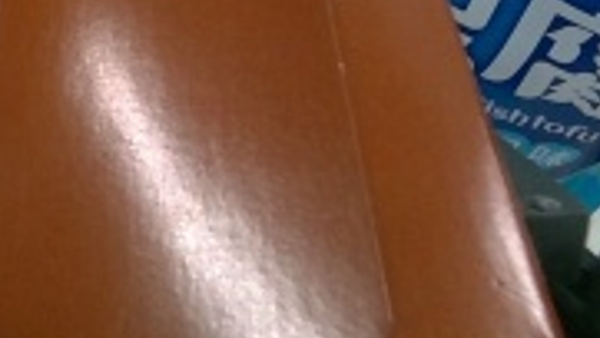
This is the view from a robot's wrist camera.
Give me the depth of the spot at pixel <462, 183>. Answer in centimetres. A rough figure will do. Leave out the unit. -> 8
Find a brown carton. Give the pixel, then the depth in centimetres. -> <210, 137>, 8 cm
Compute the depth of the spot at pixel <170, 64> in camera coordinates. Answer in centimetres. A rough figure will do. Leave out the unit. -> 8
